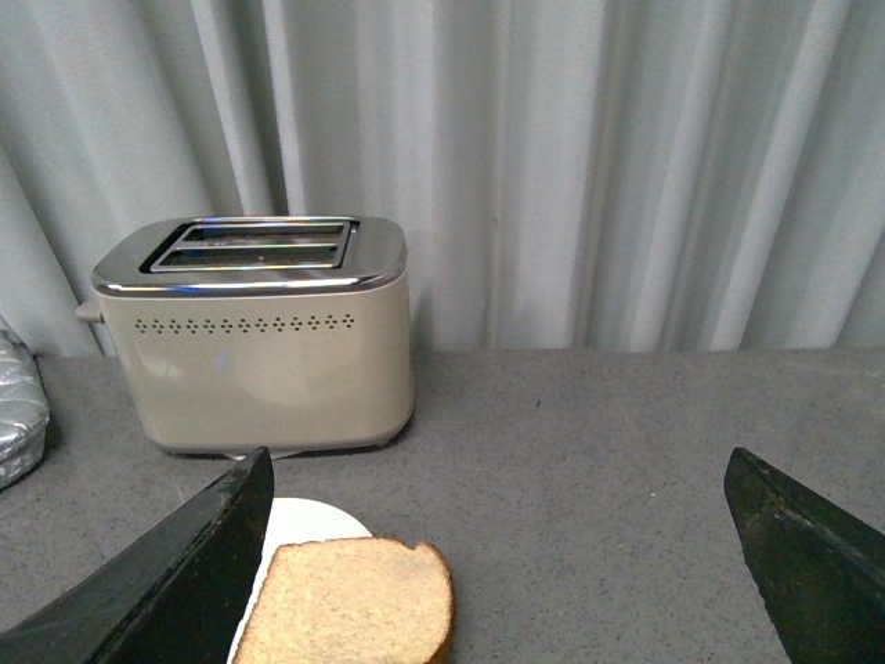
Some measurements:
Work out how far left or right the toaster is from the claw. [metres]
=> 0.153 left
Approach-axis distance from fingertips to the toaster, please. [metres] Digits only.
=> 0.300
